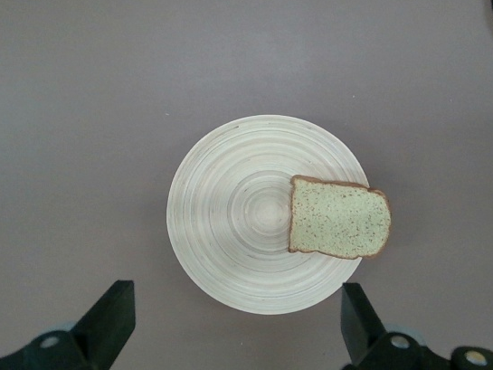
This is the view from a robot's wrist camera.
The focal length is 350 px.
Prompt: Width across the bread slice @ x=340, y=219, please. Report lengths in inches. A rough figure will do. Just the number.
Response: 6

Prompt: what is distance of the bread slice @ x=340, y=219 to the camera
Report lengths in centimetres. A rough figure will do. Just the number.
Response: 50

